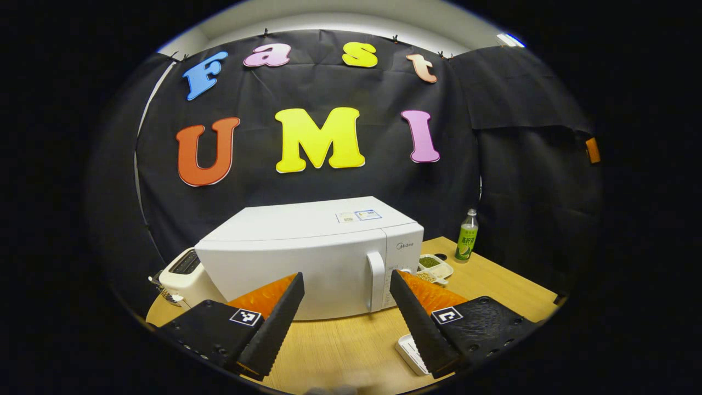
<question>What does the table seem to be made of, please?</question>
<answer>It seems to be made of wood or a wood-look material.</answer>
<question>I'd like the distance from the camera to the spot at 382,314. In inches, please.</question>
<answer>12</answer>
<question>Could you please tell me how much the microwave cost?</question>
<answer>Sorry, the photo can't show that.</answer>
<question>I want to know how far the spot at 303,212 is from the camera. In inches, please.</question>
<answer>15</answer>
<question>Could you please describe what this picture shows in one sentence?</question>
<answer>A fisheye view shows two gripper fingers in front of a white microwave on a wooden table, with a green bottle to the right and colourful letters spelling "Fast UMI" on a black curtain behind.</answer>
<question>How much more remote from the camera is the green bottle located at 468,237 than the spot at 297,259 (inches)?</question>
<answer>8</answer>
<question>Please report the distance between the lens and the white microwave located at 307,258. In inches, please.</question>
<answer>9</answer>
